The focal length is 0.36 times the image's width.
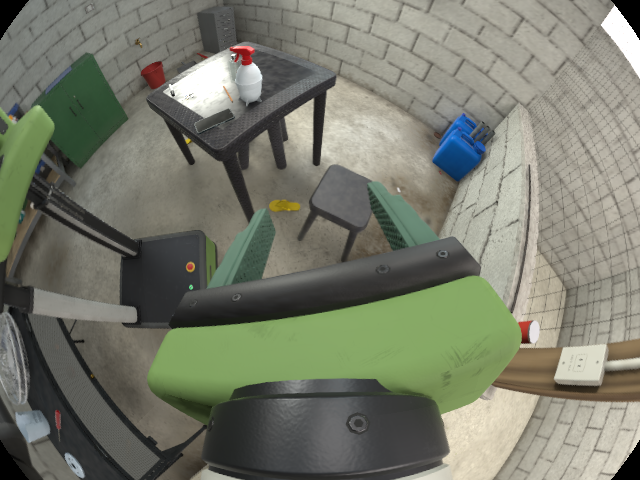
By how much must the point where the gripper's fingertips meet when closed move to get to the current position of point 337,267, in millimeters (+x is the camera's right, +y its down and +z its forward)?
(6, 35, -109)

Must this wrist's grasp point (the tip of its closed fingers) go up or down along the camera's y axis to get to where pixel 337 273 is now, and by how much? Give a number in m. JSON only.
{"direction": "down", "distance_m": 0.037}

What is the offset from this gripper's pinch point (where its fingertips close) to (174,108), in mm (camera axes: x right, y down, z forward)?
(-647, -559, 563)

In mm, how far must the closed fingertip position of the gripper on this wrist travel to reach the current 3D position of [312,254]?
1161

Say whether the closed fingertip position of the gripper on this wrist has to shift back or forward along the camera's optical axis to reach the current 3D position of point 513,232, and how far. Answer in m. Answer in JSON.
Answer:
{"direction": "forward", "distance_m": 0.475}

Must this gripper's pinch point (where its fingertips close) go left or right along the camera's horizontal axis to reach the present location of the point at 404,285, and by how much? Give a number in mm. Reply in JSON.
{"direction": "right", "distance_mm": 24}

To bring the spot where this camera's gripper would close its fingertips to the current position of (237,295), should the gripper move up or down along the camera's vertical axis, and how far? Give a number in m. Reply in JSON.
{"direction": "down", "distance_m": 0.045}

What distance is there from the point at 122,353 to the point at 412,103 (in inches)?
122.87

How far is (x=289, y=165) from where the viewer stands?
59.93 inches

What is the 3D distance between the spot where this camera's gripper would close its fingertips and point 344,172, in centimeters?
89.7

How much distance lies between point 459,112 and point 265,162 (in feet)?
5.692

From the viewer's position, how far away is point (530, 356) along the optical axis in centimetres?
32.1

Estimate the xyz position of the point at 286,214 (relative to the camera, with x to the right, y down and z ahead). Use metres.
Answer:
(-0.209, -0.159, 1.401)

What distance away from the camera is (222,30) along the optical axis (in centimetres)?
171.2

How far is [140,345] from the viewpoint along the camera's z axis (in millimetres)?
1009

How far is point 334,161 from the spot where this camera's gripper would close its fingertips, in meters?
1.499

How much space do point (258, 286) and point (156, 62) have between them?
3170 mm

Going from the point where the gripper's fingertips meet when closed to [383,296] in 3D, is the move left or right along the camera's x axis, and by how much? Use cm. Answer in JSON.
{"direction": "right", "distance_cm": 1.8}

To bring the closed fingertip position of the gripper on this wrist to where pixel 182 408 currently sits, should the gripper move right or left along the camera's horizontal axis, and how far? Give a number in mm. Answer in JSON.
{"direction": "left", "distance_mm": 44}

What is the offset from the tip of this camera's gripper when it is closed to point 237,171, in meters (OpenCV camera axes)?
(-0.345, -0.261, 0.698)
